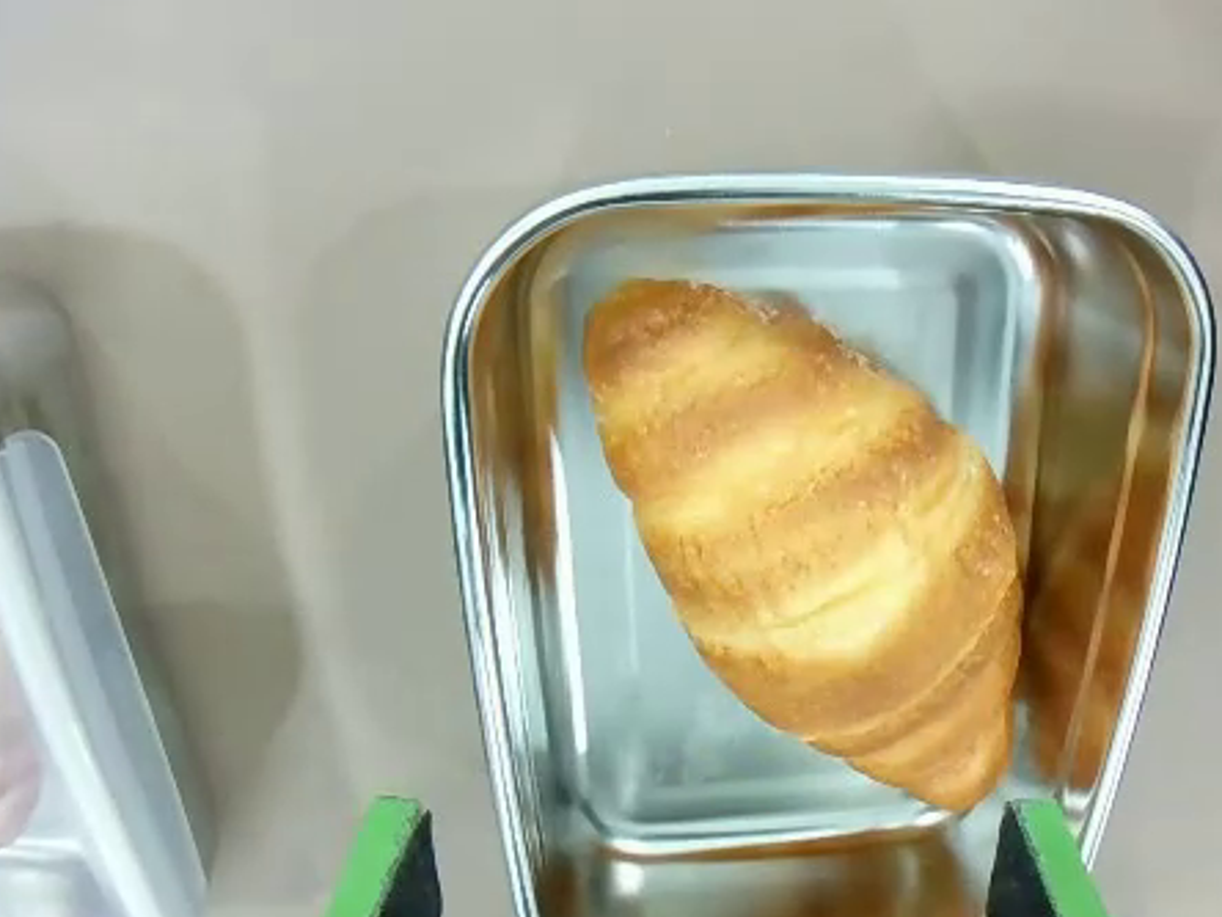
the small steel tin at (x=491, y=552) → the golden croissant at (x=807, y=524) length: 5 centimetres
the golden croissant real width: 6 centimetres
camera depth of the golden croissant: 17 centimetres
